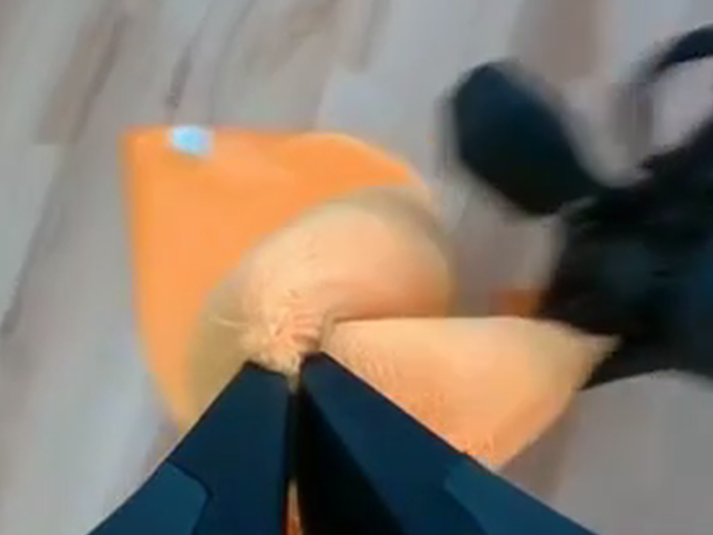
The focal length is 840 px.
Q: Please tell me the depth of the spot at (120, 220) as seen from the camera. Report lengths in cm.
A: Close to 45.7 centimetres.
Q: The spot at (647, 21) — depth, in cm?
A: Depth: 48.8 centimetres.
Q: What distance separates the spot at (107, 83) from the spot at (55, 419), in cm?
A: Estimated: 19.5 centimetres.
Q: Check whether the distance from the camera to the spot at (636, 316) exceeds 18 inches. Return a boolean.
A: False
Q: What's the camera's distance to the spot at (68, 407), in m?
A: Roughly 0.437 metres from the viewpoint.
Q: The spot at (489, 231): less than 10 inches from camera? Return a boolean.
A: False
